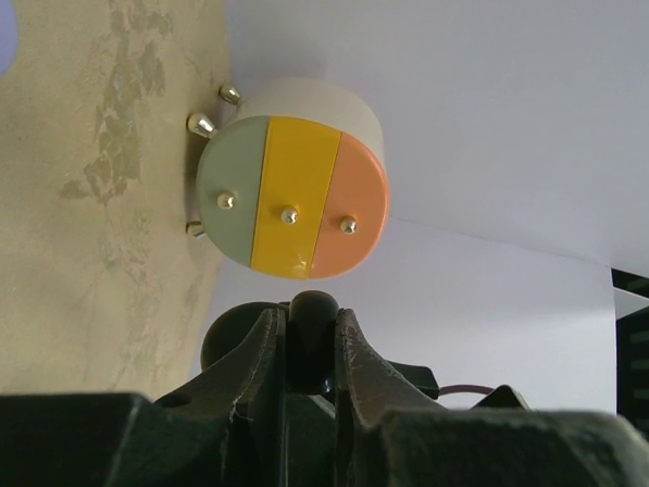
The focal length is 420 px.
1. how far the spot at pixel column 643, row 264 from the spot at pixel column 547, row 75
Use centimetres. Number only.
69.3
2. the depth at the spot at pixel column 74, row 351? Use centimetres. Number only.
34.6
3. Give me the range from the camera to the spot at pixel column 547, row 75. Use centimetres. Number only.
55.7
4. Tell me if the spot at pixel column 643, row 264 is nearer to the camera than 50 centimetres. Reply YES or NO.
NO.
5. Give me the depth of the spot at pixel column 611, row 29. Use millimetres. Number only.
484
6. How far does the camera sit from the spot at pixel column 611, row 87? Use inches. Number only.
21.9
